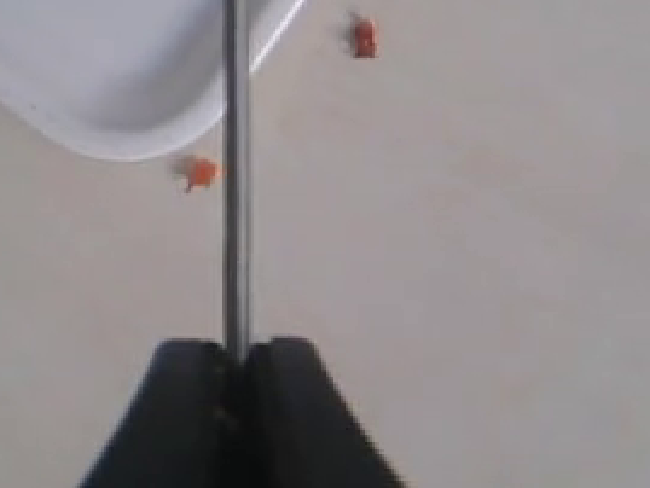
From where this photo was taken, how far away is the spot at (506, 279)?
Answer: 0.256 m or so.
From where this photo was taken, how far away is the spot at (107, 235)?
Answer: 0.271 m or so.
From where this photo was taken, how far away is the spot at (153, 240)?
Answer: 0.269 m or so.
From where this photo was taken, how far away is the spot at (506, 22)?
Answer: 0.250 m or so.
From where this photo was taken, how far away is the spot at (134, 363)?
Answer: 0.273 m or so.
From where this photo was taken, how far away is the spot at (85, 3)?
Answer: 0.264 m or so.
